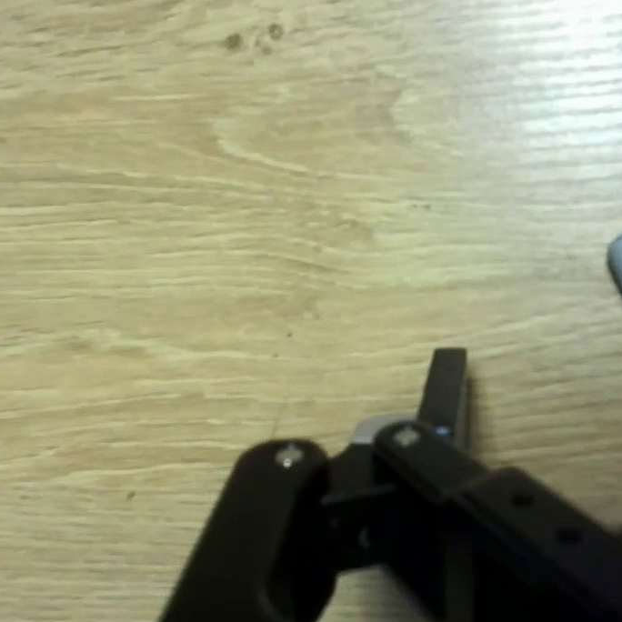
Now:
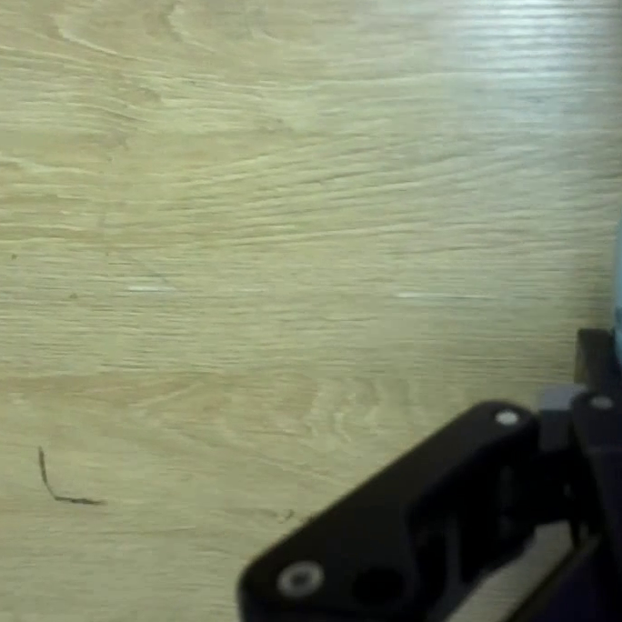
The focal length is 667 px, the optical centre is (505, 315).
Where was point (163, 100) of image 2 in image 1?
[378, 237]
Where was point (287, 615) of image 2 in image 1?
on the gripper
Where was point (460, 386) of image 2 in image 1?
out of view
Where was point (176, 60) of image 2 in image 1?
[403, 173]
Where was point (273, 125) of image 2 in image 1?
[560, 264]
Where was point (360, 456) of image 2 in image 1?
out of view
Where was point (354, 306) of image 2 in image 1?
out of view
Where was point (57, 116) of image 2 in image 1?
[209, 273]
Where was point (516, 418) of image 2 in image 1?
on the gripper
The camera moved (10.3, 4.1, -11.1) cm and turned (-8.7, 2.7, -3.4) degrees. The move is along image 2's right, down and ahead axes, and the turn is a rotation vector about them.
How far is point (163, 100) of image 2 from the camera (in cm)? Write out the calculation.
In image 1: (378, 237)
Lens distortion: small
Corrected for the turn = (378, 237) rotated by (8.7, -2.7, 3.4) degrees = (349, 122)
Shift in x = 349 - 163 = 186 px
Pixels from centre = 349 - 505 = -156 px
Depth = (focal length * move right - pixels from centre * move ahead) / shift = (667 * 10.3 - (-156) * (-11.1)) / 186 = (6870.1 - 1731.6) / 186 = 5138.5 / 186 = 27.6 cm
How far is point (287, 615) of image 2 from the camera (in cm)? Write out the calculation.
In image 1: it moves with the camera, so can't triangulate
Depth ≈ 8.1 cm
